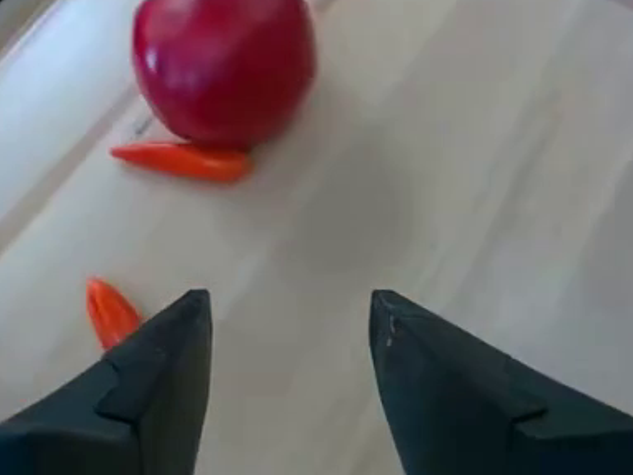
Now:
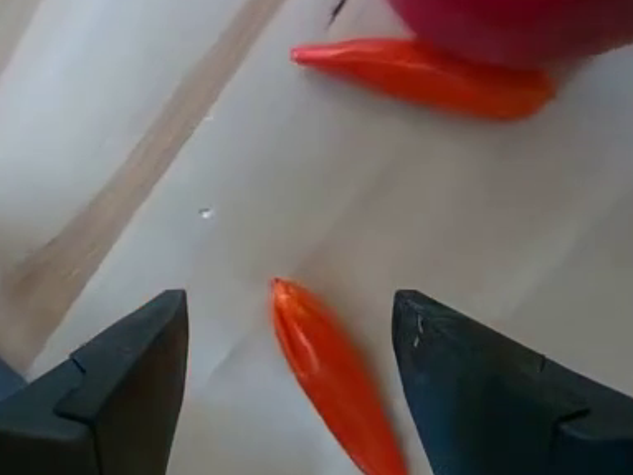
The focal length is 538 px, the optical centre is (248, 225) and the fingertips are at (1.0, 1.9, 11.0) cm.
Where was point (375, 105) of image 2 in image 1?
[159, 180]
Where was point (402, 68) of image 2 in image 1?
[170, 155]
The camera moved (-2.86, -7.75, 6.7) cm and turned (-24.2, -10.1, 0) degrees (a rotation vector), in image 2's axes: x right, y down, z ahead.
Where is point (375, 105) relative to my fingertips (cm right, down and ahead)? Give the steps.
Match in image 1: (159, 180)
Lens distortion: small
With the camera's turn undone = (159, 180) rotated by (24.2, 10.1, 0) degrees = (251, -71)
Parallax in y = -71 - 105 = -176 px
Pixels from centre = -71 - 225 = -296 px
Depth = (focal length * move down - pixels from centre * move ahead) / parallax = (538 * (-7.75) - (-296) * 6.7) / (-176) = (-4169.5 - (-1983.2)) / (-176) = -2186.3 / (-176) = 12.4 cm
Right of the camera = (x - centre x) * depth / focal length = (375 - 248) * 12.4 / 538 = 2.9 cm
Down from the camera = (y - centre y) * depth / focal length = (105 - 225) * 12.4 / 538 = -2.8 cm
Offset = (right, down, depth) - fingertips = (2.9, -2.8, 12.4) - (1.0, 1.9, 11.0) = (1.9, -4.7, 1.4) cm
Between the fingers? no
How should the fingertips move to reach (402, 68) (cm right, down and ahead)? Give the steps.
Match in image 1: (170, 155)
Lens distortion: small
With the camera's turn undone = (170, 155) rotated by (24.2, 10.1, 0) degrees = (262, -104)
Parallax in y = -104 - 68 = -172 px
Pixels from centre = -104 - 225 = -329 px
Depth = (focal length * move down - pixels from centre * move ahead) / parallax = (538 * (-7.75) - (-329) * 6.7) / (-172) = (-4169.5 - (-2204.3)) / (-172) = -1965.2 / (-172) = 11.4 cm
Right of the camera = (x - centre x) * depth / focal length = (402 - 248) * 11.4 / 538 = 3.3 cm
Down from the camera = (y - centre y) * depth / focal length = (68 - 225) * 11.4 / 538 = -3.3 cm
Offset = (right, down, depth) - fingertips = (3.3, -3.3, 11.4) - (1.0, 1.9, 11.0) = (2.3, -5.2, 0.4) cm
Between the fingers? no
